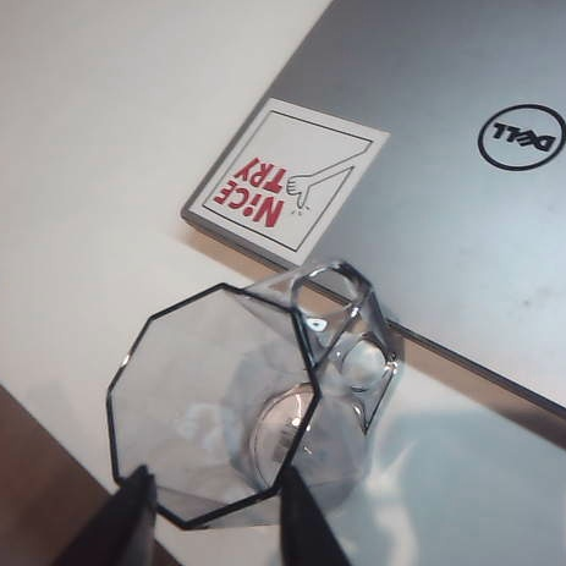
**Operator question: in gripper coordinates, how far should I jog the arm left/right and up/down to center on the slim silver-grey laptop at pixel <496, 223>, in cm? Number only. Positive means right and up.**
(11.1, -3.6)

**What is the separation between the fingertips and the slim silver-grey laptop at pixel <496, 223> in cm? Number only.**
21.0

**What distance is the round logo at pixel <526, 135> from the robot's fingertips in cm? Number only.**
24.8

